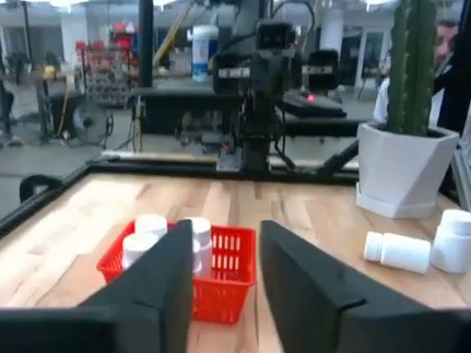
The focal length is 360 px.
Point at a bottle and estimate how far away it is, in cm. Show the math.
Location: (400, 251)
Edges: (394, 267), (401, 235)
Size in the image = √((401 − 394)² + (267 − 235)²) = 33 px
Actual size ≈ 4.0 cm
Distance from the camera = focal length × actual size ÷ size in the image = 360 × 4.0 ÷ 33 = 43.6 cm
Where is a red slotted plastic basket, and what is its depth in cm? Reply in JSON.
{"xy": [220, 291], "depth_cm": 32.8}
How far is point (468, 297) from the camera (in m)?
0.380
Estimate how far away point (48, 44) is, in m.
3.662
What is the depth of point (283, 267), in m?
0.083
